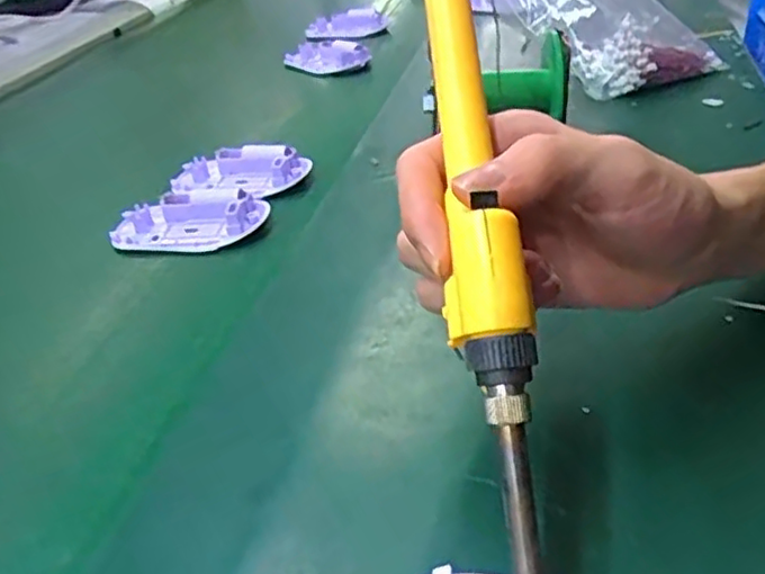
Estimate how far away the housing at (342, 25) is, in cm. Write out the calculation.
Opposite edges: (305, 34), (387, 17)
True size ~ 9.6 cm
Apparent size = sqrt((387 - 305)**2 + (34 - 17)**2) = 84 px
Focal length ~ 730 px
Depth = focal length * true size / apparent size = 730 * 9.6 / 84 = 83.4 cm
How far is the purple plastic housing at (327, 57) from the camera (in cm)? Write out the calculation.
Opposite edges: (283, 60), (371, 56)
True size ~ 8.9 cm
Apparent size = sqrt((371 - 283)**2 + (60 - 56)**2) = 88 px
Depth = focal length * true size / apparent size = 730 * 8.9 / 88 = 73.8 cm
